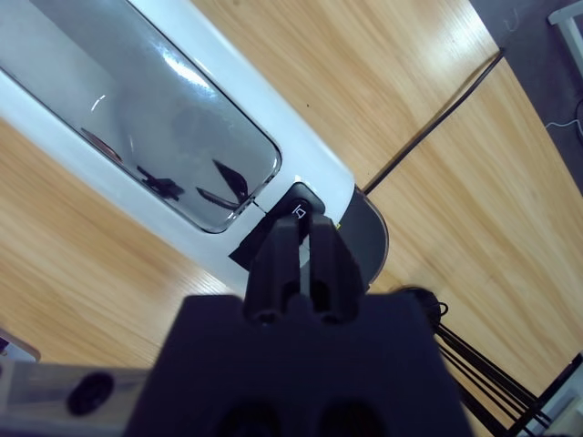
The glossy lid located at x=138, y=127 — depth?
around 4 inches

Checking: how far is the small black button located at x=299, y=203 from my camera right now?
around 5 inches

The point at x=128, y=15 or the point at x=469, y=194, farther from camera?
the point at x=469, y=194

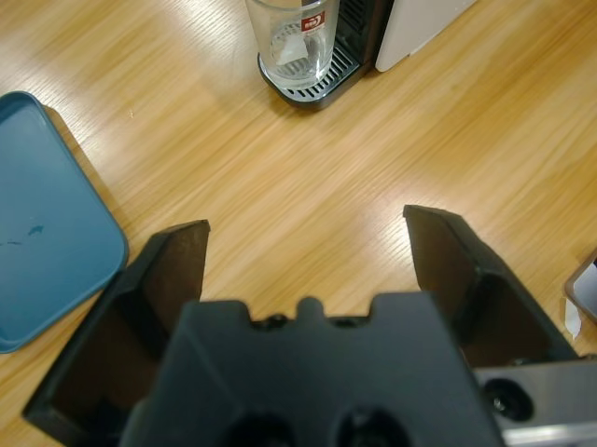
The point at x=470, y=135 — depth?
around 11 inches

Checking: how far is the point at x=464, y=302 from my camera right now?
around 3 inches

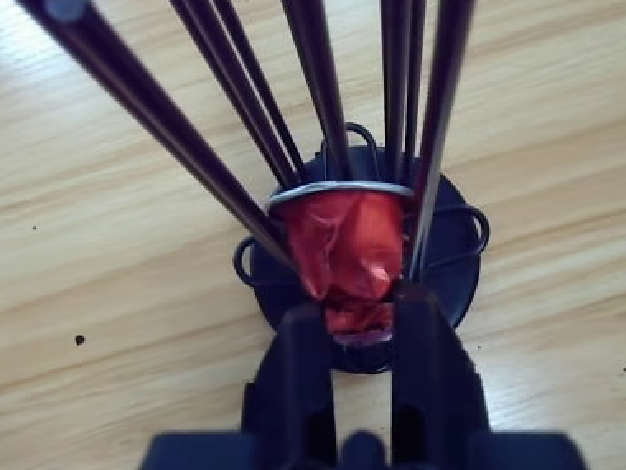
The point at x=625, y=302 — depth?
around 9 inches

Checking: how far is the point at x=231, y=137 from my camera right now?
around 10 inches

